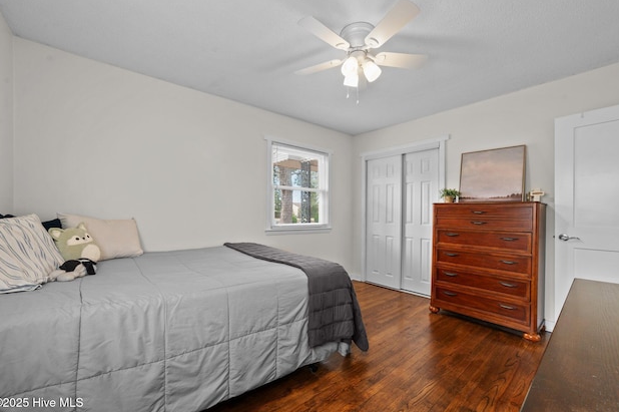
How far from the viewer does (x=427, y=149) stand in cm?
372

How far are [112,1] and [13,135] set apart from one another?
4.39 feet

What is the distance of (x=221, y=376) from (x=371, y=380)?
1.00 m

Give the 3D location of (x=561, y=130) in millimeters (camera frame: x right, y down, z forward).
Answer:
(2347, -699, 2561)

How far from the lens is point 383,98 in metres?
3.11

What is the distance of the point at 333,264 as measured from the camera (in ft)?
6.82

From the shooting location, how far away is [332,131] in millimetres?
4339

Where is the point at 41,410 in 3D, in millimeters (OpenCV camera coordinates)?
(-1040, 794, 1082)

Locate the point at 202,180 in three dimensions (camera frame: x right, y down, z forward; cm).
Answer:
(-118, -28, 309)

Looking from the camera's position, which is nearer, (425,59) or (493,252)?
(425,59)

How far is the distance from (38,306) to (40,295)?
16 centimetres

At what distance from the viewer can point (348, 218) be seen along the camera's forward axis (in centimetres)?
457

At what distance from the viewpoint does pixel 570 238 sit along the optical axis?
98.0 inches

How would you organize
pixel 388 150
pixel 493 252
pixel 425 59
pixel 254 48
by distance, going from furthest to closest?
pixel 388 150 → pixel 493 252 → pixel 254 48 → pixel 425 59

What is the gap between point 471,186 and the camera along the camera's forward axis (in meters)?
3.18

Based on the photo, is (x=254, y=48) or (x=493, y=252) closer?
(x=254, y=48)

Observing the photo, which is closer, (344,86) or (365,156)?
(344,86)

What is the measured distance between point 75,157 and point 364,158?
3.56m

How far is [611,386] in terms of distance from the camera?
1.64 feet

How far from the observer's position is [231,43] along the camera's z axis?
2.17 m

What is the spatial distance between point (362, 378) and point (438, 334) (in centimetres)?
108

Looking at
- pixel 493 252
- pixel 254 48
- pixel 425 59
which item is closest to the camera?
pixel 425 59

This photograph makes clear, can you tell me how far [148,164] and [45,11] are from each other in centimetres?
126
